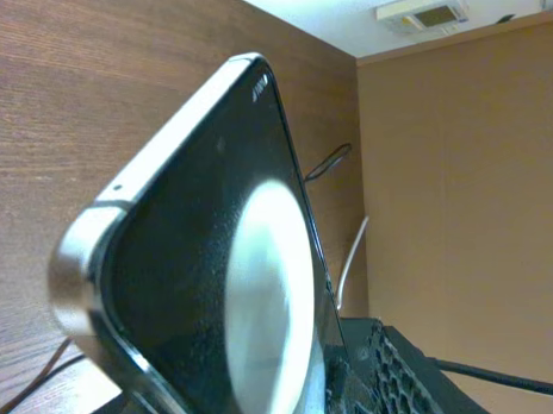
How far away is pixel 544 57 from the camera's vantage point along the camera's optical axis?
0.668 meters

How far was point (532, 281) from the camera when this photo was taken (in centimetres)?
68.0

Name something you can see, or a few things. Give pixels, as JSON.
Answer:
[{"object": "phone", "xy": [187, 267]}]

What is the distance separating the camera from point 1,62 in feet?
1.098

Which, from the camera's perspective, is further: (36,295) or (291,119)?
(291,119)

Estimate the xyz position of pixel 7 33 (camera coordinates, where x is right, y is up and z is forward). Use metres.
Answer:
(-0.223, 0.145, 0.338)

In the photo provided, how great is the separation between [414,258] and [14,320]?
0.713m

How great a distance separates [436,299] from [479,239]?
159 mm

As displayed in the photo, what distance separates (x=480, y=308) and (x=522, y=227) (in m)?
0.181

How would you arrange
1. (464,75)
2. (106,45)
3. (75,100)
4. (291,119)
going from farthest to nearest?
(464,75) > (291,119) > (106,45) > (75,100)

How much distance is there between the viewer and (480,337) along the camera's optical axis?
74.4cm

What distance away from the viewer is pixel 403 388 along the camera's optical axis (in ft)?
0.234

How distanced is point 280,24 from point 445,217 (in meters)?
0.492

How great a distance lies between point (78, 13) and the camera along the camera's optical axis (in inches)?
15.12

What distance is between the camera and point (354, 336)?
0.227 m

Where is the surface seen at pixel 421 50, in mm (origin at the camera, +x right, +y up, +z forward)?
(309, 334, 801)

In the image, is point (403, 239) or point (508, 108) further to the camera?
point (403, 239)

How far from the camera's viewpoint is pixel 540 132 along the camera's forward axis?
670mm
